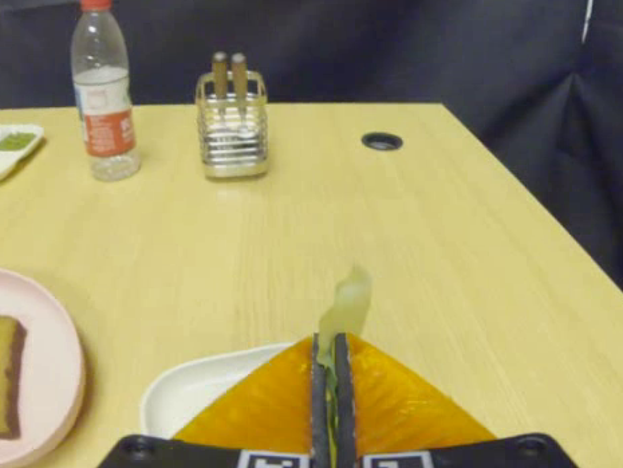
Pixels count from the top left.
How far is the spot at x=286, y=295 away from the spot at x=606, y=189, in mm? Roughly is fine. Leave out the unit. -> 735
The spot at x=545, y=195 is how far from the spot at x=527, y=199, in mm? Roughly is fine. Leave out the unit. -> 525
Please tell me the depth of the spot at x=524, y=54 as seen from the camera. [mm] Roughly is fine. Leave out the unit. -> 752
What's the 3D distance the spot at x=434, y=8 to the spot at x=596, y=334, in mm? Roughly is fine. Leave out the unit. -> 746
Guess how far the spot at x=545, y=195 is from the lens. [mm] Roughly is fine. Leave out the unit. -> 902
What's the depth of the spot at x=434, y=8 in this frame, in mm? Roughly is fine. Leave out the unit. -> 716
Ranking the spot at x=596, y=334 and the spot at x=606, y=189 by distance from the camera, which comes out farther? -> spot at x=606, y=189
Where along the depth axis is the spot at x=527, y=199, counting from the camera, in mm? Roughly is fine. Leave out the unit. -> 467
